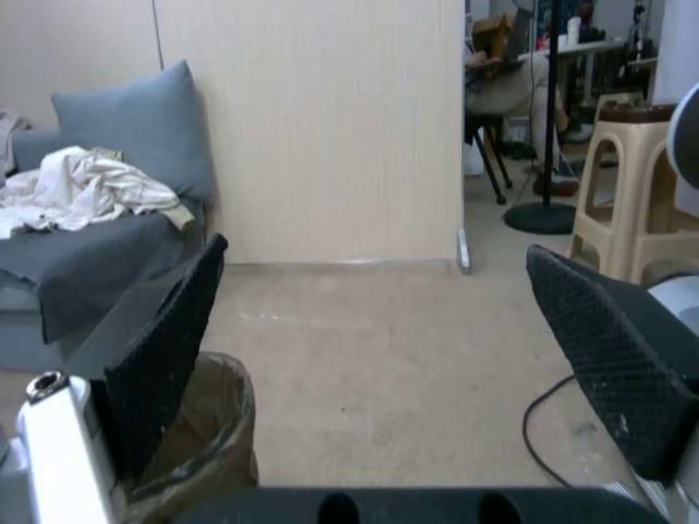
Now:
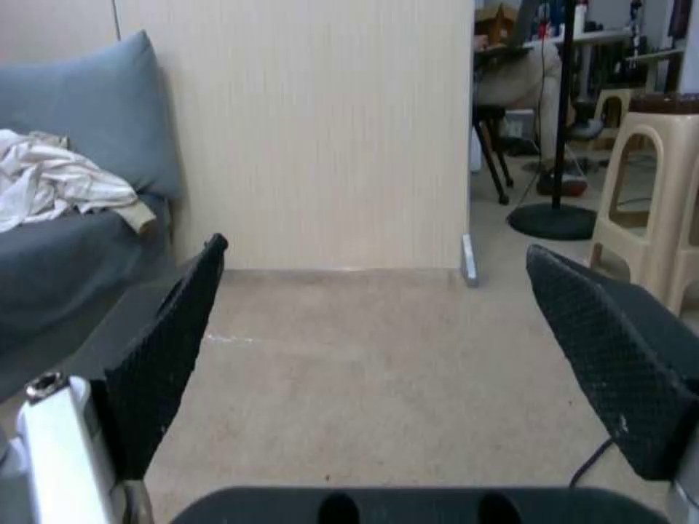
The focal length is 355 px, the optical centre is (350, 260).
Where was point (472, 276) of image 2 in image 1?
[466, 265]
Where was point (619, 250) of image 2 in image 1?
[592, 240]
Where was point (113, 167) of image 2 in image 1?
[160, 175]
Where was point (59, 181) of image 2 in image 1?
[118, 188]
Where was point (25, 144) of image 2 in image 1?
[91, 158]
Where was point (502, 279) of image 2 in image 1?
[493, 267]
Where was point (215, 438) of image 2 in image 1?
[254, 386]
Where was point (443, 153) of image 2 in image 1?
[440, 158]
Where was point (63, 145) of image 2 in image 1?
[119, 158]
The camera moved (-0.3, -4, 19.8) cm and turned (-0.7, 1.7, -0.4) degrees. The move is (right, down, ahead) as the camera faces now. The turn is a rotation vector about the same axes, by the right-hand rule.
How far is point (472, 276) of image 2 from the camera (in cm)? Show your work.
Match in image 1: (466, 265)
Lens distortion: small
Without the rotation = (466, 265) rotated by (0.7, -1.7, 0.4) degrees = (454, 261)
Shift in x = 454 - 472 = -18 px
Pixels from centre = 454 - 350 = 104 px
Depth = (focal length * move right - pixels from centre * move ahead) / shift = (355 * (-0.3) - 104 * 19.8) / (-18) = (-106.5 - 2059.2) / (-18) = -2165.7 / (-18) = 120.3 cm
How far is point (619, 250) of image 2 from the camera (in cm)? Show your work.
Match in image 1: (592, 240)
Lens distortion: small
Without the rotation = (592, 240) rotated by (0.7, -1.7, 0.4) degrees = (577, 238)
Shift in x = 577 - 619 = -42 px
Pixels from centre = 577 - 350 = 227 px
Depth = (focal length * move right - pixels from centre * move ahead) / shift = (355 * (-0.3) - 227 * 19.8) / (-42) = (-106.5 - 4494.6) / (-42) = -4601.1 / (-42) = 109.6 cm
